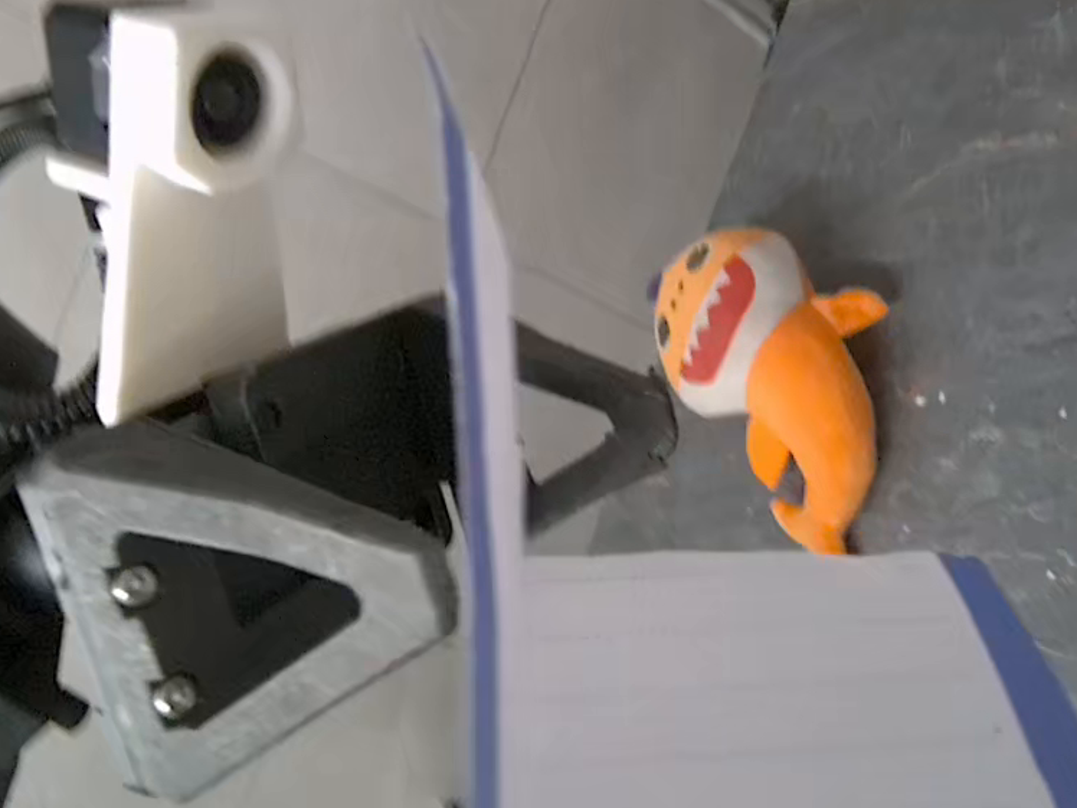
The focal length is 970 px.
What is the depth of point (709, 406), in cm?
64.4
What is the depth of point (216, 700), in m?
0.173
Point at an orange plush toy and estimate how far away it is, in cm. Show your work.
Location: (750, 336)
Endpoints: (697, 241), (874, 467)
Size in pixels = sqrt((874 - 697)^2 + (467 - 241)^2) = 287 px
Physical size ≈ 17.7 cm
Distance from the camera = focal length * physical size / size in pixels = 970 * 17.7 / 287 = 59.8 cm
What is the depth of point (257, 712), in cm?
17.4
